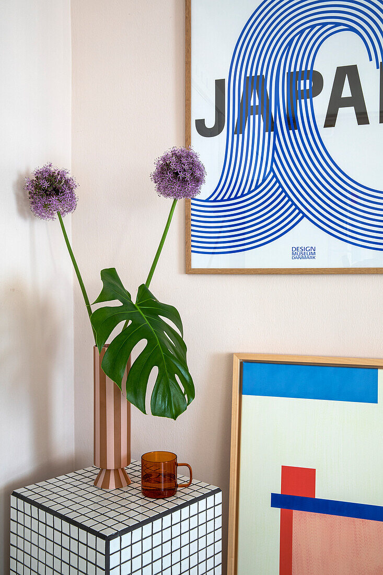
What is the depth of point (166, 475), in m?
1.12
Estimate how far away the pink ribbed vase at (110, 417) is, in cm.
117.1
